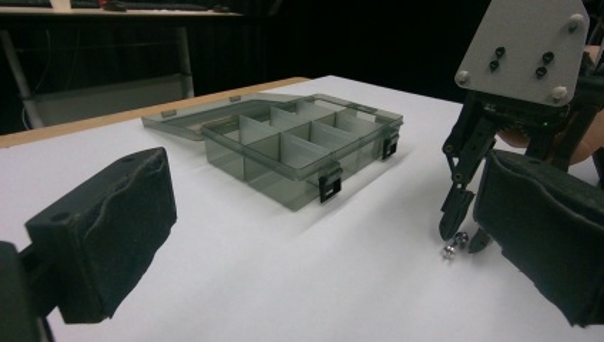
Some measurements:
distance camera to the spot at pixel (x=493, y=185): 0.08 metres
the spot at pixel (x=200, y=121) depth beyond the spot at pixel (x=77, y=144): 0.06 metres
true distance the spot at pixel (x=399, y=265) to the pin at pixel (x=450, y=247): 0.04 metres
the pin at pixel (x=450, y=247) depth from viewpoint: 0.22 metres
